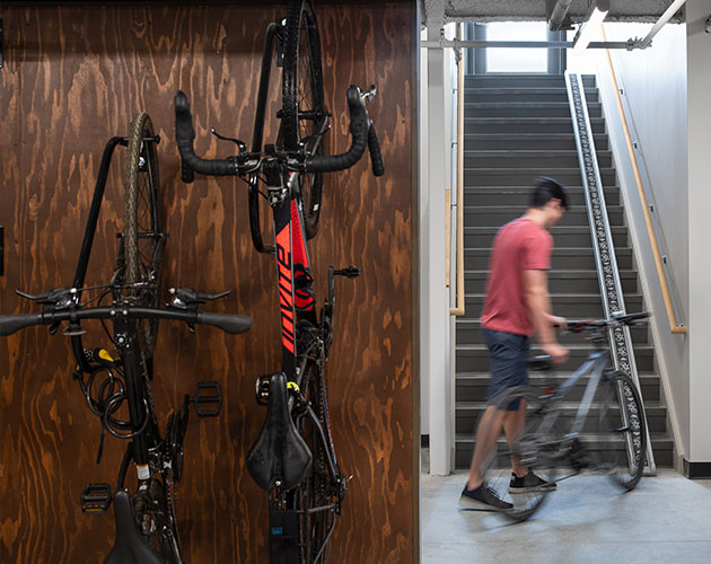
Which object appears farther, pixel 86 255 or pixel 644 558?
pixel 644 558

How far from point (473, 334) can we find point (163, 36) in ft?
10.6

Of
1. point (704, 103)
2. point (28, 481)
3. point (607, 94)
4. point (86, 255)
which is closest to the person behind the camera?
point (86, 255)

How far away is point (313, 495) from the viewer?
231 cm

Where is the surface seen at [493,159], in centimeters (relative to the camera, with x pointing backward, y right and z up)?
(-678, 131, 116)

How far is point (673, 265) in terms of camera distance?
15.0 feet

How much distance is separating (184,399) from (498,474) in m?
1.85

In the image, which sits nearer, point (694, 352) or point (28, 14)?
point (28, 14)

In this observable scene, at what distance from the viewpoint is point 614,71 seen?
21.5 ft

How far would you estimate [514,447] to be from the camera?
3.56 metres

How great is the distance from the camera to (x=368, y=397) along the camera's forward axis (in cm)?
282

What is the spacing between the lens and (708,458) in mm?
4254

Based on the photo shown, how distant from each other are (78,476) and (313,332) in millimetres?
1265

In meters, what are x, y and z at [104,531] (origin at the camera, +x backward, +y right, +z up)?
(-2.81, -0.99, -0.98)

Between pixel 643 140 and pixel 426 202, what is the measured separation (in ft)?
6.18

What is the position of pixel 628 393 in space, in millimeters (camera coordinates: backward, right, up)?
(-4031, 1537, -627)

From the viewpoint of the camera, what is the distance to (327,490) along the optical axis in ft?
7.59

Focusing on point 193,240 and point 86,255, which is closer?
point 86,255

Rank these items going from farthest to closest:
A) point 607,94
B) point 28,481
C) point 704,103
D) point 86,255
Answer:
point 607,94 > point 704,103 > point 28,481 > point 86,255

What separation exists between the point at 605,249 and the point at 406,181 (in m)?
3.49

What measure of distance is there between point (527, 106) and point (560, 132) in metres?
0.58

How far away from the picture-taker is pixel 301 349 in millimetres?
2176

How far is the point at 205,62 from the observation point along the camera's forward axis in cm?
280
